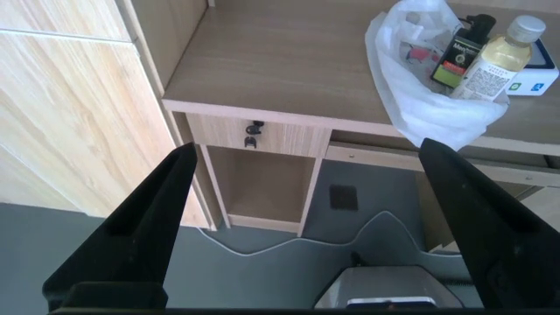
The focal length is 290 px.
Point to the floor, then give the depth in m.
(x=289, y=245), 1.028 metres

Where in the image do you see a dark bottle, and how far from the camera (in m)?
(x=455, y=57), 0.511 metres

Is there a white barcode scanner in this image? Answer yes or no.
No

At which pixel can you see the yellow bottle, and how far away, in m?
(x=494, y=61), 0.412 metres

